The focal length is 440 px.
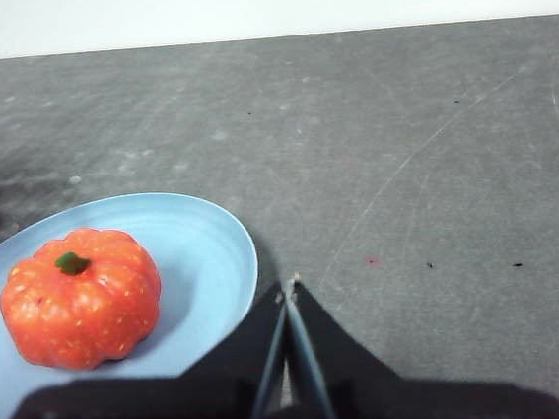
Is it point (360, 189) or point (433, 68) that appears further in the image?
point (433, 68)

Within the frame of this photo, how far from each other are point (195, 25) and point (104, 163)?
15.63 inches

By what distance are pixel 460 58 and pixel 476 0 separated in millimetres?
176

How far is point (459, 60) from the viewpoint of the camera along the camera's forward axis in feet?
1.807

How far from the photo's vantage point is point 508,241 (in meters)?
0.293

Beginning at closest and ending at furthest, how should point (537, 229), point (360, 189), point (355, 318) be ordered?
point (355, 318) < point (537, 229) < point (360, 189)

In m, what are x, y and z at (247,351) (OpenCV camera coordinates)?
(-0.006, 0.028, 0.088)

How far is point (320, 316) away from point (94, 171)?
0.391 meters

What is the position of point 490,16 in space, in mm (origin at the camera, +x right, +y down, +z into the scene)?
(321, -294, 673)

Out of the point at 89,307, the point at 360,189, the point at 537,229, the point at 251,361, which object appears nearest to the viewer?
the point at 251,361

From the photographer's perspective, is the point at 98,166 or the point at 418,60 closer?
the point at 98,166

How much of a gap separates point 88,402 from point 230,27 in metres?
0.763

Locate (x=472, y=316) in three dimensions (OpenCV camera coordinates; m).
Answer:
(0.109, 0.061, 0.251)

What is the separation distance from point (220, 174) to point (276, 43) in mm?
377

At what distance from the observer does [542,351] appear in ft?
0.749

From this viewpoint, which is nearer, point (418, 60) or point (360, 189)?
point (360, 189)

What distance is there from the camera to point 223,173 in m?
0.409

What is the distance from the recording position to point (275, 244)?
1.058 feet

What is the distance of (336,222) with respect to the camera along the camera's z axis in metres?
0.332

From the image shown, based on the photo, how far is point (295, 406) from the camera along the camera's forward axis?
10.1 cm

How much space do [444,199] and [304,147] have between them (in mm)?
146

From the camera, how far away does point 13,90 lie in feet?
2.188

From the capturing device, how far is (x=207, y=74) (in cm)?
62.3
